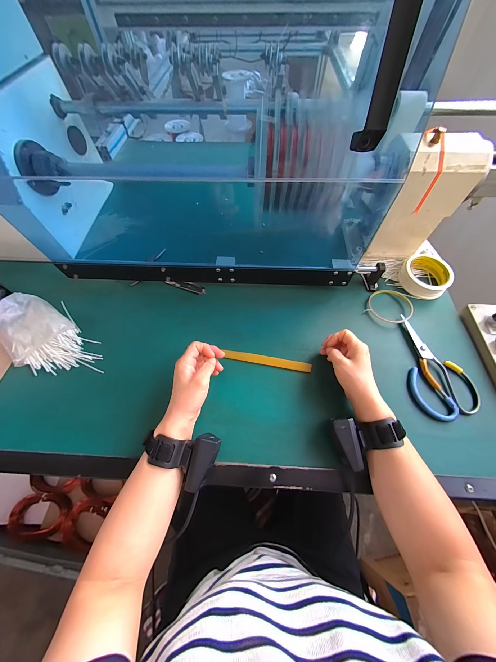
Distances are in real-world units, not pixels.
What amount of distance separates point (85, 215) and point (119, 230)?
3.98 inches

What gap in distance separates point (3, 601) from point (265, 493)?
3.644ft

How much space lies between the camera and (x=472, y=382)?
16.36 inches

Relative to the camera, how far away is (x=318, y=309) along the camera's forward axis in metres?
0.494

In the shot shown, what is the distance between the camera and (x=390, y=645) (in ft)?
0.656

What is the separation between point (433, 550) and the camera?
26.5 centimetres

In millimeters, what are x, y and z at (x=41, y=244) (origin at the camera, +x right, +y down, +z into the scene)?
(-455, -190, 516)

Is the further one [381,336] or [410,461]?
[381,336]

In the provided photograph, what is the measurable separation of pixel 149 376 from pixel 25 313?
0.276 meters

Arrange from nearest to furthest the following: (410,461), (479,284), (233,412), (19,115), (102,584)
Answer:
(102,584), (410,461), (233,412), (19,115), (479,284)

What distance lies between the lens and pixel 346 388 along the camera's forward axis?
0.356 metres

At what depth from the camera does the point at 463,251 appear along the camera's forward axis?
4.332 ft

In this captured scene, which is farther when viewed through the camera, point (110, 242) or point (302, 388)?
point (110, 242)

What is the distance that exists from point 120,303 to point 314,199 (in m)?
0.476

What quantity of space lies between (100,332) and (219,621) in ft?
1.483

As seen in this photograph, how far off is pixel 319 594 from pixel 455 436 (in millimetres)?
303

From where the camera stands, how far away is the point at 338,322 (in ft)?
1.586

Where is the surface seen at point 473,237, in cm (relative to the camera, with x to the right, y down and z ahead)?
(119.5, -49.6, 124.1)

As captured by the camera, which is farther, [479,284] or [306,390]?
[479,284]

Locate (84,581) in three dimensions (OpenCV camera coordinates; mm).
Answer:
(-181, 276, 258)

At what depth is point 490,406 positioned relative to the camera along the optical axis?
387 mm

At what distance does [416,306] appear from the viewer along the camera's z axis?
511 mm

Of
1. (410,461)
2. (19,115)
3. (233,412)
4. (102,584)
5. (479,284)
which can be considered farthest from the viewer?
(479,284)
